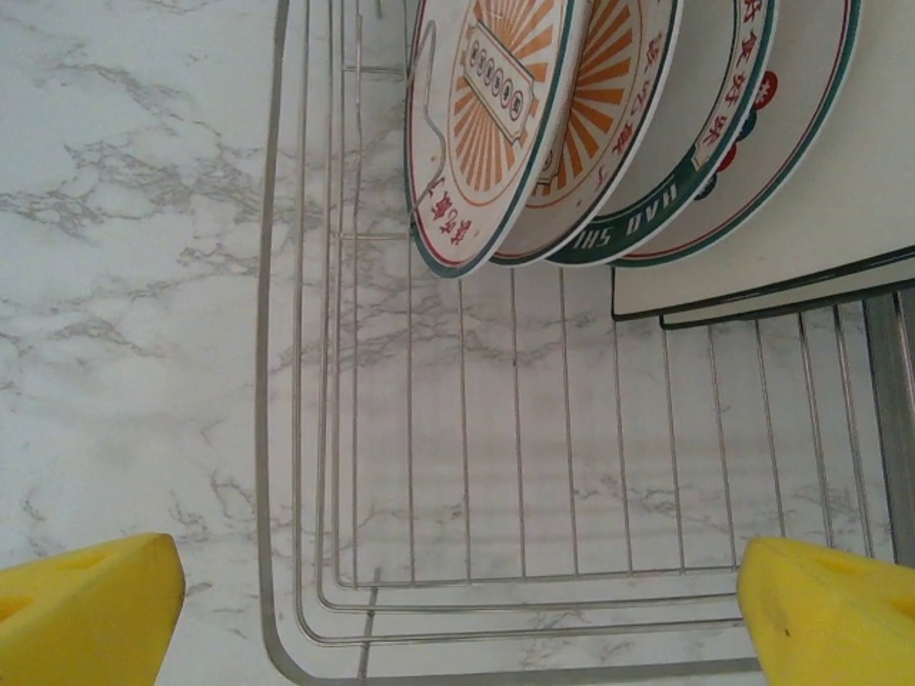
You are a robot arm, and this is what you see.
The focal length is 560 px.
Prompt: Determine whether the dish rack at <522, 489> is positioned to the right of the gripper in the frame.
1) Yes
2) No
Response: 1

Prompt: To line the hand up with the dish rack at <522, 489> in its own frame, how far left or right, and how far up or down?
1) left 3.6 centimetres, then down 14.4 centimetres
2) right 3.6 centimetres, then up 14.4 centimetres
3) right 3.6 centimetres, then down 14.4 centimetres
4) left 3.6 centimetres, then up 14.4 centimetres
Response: 3

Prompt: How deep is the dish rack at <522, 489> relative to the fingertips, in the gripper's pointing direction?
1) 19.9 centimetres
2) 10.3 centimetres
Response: 1

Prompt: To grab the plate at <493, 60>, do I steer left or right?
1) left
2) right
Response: 2

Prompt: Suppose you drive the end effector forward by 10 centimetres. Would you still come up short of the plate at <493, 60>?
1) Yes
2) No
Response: 1

